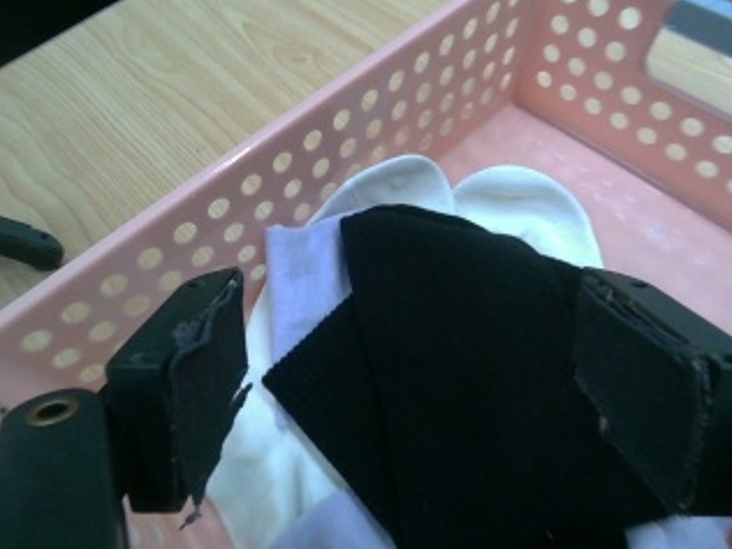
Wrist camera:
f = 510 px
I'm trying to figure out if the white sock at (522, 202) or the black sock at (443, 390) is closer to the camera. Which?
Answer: The black sock is the nearer one.
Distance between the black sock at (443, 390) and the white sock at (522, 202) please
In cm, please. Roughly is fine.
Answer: My estimate is 10 cm.
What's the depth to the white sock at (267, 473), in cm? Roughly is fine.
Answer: The camera is 20 cm from the white sock at (267, 473).
